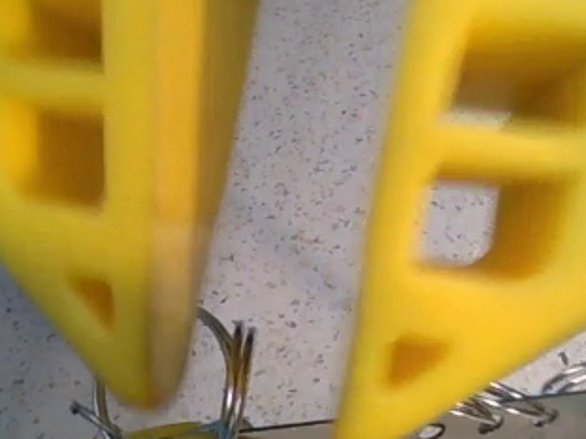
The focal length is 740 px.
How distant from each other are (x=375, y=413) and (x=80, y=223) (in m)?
0.03

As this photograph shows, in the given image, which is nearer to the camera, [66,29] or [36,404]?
[66,29]

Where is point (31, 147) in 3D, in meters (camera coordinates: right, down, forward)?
(-0.024, -0.007, 0.066)

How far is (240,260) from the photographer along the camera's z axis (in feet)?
1.01

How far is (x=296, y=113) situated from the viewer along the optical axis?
362mm

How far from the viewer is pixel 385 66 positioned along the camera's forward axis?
376 millimetres

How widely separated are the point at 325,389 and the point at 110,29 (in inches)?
8.81

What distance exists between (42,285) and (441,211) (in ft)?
0.85

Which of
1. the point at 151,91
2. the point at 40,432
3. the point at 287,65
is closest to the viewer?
the point at 151,91

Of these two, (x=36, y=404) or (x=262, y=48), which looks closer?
(x=36, y=404)

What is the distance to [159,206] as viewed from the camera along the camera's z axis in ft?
0.21

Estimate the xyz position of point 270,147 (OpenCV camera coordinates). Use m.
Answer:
(-0.011, -0.034, 0.349)

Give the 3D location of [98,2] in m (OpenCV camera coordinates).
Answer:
(-0.016, -0.018, 0.061)

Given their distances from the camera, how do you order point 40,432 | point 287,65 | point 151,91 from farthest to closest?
point 287,65 → point 40,432 → point 151,91

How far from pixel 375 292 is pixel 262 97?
319mm

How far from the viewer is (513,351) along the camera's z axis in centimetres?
6.3

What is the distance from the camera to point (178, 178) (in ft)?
0.21

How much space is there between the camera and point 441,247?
29.9 cm

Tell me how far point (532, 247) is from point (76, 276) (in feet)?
0.13

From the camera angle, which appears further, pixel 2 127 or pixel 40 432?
pixel 40 432

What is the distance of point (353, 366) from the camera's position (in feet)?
0.22

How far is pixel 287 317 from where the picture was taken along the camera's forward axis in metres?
0.29

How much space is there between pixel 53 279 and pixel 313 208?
257 mm
